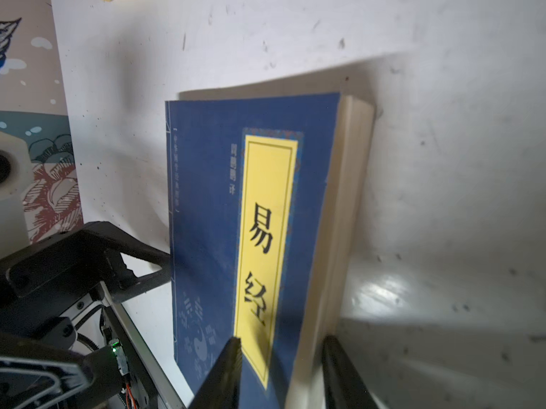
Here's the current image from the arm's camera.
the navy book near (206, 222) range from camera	13 centimeters.
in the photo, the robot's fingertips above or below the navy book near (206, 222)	Below.
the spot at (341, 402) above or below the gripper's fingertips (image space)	Below.
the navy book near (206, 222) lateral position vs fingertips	Left 4 centimeters.
